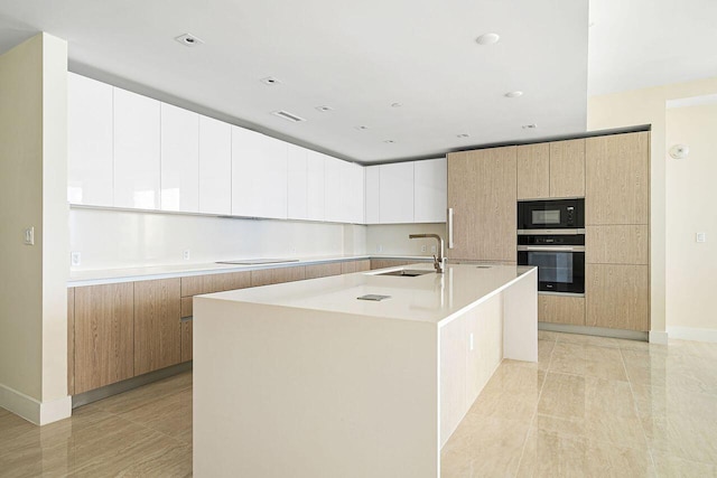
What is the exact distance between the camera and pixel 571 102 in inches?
143

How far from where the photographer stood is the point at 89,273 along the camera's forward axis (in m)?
2.93

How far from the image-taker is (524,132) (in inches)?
183

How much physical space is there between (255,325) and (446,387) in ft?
3.98

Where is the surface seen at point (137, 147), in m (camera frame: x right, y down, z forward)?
(-1.68, -0.70, 3.12)

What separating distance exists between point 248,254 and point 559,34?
354 centimetres

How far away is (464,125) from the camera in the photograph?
4.36 meters

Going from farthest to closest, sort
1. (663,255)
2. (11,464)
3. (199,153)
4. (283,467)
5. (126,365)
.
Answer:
(663,255), (199,153), (126,365), (11,464), (283,467)

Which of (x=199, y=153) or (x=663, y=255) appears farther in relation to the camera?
(x=663, y=255)

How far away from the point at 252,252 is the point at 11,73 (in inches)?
101

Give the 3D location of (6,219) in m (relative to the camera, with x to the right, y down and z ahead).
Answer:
(-2.33, -0.13, 2.72)

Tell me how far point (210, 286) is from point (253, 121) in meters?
1.80

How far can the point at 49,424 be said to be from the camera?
244 cm

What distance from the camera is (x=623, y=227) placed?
4.46 m

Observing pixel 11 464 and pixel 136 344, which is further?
pixel 136 344

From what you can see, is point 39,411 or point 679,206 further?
point 679,206

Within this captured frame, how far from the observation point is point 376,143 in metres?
5.16

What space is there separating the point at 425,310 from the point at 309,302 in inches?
18.0

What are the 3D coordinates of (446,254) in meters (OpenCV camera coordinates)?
(1.18, 0.21, 5.52)

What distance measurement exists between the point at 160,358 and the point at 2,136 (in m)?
1.85

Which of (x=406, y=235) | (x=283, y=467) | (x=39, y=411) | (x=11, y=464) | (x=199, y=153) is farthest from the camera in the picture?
(x=406, y=235)

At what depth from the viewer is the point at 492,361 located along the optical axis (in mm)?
3357

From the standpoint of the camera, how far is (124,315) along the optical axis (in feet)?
9.29
